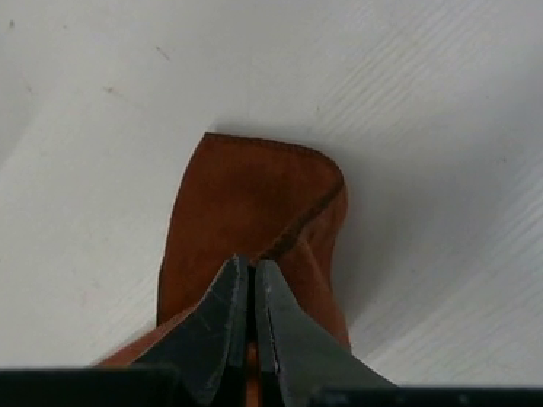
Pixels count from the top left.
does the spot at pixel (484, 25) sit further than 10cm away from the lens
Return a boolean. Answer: True
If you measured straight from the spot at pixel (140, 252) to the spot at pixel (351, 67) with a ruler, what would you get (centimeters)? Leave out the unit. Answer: 17.2
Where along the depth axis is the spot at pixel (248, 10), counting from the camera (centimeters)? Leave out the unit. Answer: 31.0
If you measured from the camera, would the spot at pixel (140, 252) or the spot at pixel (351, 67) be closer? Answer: spot at pixel (351, 67)
